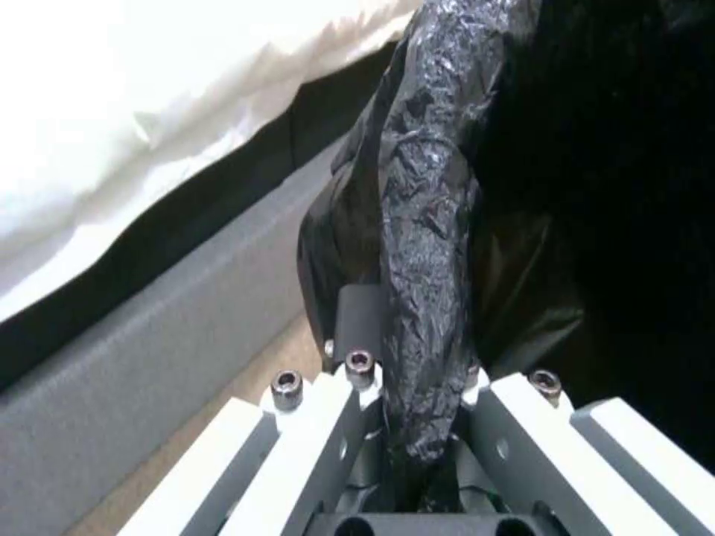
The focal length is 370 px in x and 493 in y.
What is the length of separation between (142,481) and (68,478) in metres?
0.089

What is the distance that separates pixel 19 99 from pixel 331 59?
1.158 ft

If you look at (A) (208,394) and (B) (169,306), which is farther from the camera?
(A) (208,394)

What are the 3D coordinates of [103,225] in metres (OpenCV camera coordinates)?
(-0.204, -0.028, 0.288)

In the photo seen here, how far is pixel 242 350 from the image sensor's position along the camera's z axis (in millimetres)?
545

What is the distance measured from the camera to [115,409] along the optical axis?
39.9cm

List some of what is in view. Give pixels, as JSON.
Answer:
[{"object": "liner", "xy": [429, 246]}]

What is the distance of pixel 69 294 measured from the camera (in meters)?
0.335

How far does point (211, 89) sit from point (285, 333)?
35.3 cm

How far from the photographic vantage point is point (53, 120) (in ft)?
0.759

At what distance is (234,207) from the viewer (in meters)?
0.475

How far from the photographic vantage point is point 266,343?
0.594 m

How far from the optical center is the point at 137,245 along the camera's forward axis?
0.375 meters

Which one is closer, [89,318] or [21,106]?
[21,106]

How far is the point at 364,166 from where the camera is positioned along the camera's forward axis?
0.470ft

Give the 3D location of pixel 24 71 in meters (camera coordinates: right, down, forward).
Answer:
(-0.197, -0.089, 0.214)

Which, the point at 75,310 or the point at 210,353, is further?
the point at 210,353

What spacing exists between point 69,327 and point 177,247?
0.383 feet
